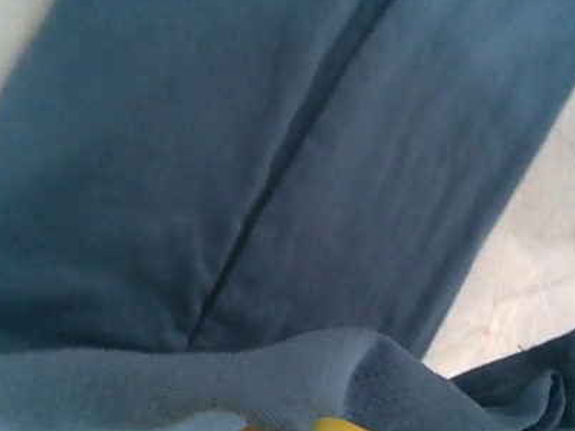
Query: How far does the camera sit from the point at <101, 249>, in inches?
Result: 7.5 inches
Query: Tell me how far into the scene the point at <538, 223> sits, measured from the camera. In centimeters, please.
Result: 31.1 centimeters
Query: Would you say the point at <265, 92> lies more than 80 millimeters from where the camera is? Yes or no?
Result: yes
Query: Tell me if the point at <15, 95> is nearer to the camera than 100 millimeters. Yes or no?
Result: no
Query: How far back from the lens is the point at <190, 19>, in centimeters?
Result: 18.6 centimeters
